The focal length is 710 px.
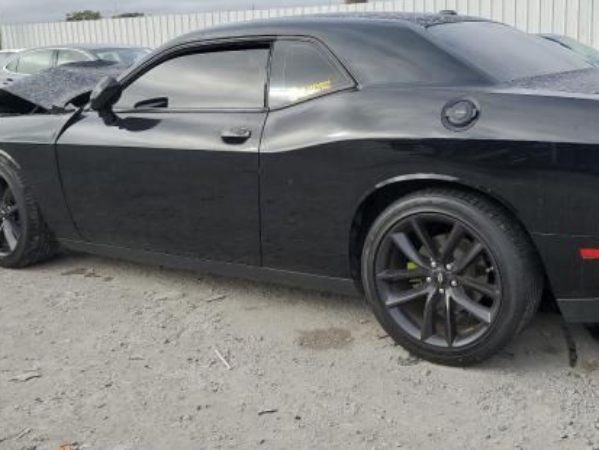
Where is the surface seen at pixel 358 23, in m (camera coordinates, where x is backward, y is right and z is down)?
(-3.20, 0.27, -0.92)

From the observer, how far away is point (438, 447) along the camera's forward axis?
2405 millimetres

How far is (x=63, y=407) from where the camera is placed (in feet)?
9.39

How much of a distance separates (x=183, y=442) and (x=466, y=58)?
6.18ft

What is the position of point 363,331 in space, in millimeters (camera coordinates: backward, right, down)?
(-3387, 307, 510)

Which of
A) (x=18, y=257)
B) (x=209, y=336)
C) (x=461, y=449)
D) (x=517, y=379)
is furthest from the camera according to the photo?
(x=18, y=257)

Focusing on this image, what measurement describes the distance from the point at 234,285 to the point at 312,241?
1029mm

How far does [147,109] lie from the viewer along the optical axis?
3775mm

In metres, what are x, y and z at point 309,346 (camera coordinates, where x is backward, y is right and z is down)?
(-3.28, 0.05, 0.56)

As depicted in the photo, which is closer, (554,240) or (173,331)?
(554,240)

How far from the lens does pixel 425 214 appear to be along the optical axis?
111 inches

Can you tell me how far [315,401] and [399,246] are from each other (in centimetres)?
71

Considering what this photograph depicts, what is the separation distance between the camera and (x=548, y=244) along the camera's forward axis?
2.59 m

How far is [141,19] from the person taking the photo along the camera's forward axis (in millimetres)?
21002

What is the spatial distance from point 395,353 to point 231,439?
0.90 m

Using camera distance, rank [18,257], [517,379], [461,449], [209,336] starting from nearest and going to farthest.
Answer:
1. [461,449]
2. [517,379]
3. [209,336]
4. [18,257]

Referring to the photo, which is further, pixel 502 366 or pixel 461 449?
pixel 502 366

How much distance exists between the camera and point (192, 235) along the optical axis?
362 cm

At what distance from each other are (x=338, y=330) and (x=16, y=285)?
2.09 m

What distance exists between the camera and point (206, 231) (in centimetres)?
355

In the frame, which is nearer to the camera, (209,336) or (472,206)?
(472,206)

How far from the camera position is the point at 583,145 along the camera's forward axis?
244 centimetres

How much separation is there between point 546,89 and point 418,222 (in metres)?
0.73
